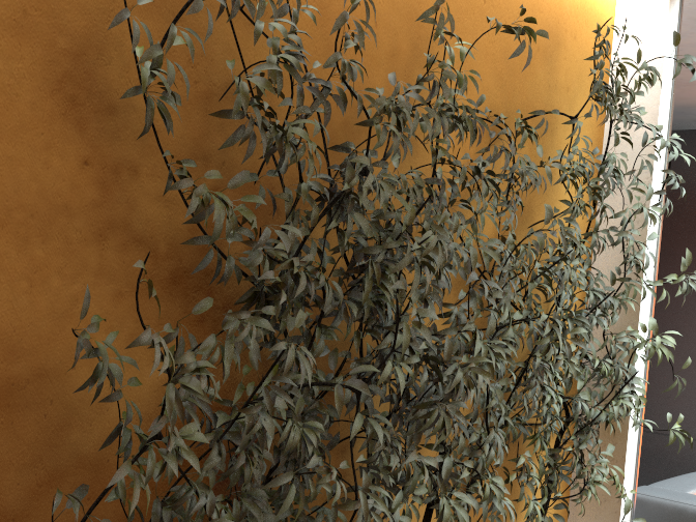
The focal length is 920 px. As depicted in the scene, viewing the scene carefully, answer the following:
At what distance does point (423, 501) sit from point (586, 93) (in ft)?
7.03

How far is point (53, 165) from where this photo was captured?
6.89 ft

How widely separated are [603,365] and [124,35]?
90.0 inches

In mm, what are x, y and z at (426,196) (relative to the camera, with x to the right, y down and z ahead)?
(270, -222, 3180)

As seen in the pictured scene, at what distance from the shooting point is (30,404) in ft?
6.82

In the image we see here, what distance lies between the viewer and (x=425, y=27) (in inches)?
123

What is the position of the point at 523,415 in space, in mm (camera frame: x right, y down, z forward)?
(731, 645, 3778)

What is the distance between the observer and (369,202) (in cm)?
245

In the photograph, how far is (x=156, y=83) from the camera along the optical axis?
231 cm

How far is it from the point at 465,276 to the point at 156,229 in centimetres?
117

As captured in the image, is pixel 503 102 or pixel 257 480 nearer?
pixel 257 480

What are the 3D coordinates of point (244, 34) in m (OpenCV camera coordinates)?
(-0.28, -0.61, 2.52)

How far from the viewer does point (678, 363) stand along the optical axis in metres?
7.05

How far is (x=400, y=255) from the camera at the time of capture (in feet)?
8.50

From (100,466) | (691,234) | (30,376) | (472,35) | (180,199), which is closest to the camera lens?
(30,376)

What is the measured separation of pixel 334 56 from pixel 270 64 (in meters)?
0.18

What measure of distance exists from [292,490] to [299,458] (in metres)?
0.43

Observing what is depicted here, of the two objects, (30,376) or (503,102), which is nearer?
(30,376)

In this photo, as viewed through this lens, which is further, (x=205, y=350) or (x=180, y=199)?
(x=180, y=199)

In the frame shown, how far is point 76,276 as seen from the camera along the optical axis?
7.06ft

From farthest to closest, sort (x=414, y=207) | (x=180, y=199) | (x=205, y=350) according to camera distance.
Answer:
1. (x=414, y=207)
2. (x=180, y=199)
3. (x=205, y=350)

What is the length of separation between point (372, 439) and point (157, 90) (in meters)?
1.03

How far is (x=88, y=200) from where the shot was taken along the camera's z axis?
7.12 feet
